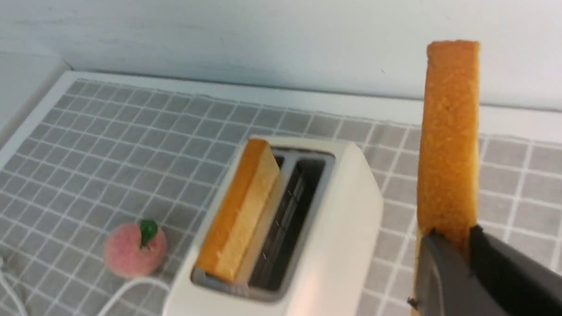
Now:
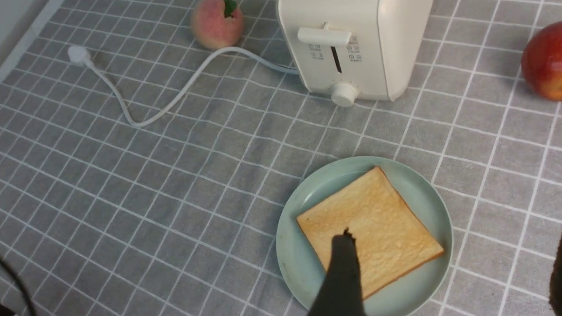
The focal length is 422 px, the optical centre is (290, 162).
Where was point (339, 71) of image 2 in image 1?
out of view
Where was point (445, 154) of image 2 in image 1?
out of view
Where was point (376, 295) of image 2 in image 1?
out of view
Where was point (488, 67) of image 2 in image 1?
out of view
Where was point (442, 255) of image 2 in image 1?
out of view
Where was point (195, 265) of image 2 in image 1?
out of view
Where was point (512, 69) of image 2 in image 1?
out of view
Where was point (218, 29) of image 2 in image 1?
[131, 264]
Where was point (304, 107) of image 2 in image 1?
out of view
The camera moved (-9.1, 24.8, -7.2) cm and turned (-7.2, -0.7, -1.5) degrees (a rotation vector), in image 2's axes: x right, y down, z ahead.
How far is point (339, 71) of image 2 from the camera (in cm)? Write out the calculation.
Match in image 1: out of view, so can't triangulate
Depth by eye ~ 47.5 cm
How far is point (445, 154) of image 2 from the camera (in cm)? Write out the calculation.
Match in image 1: out of view, so can't triangulate
Depth by eye ~ 47.9 cm
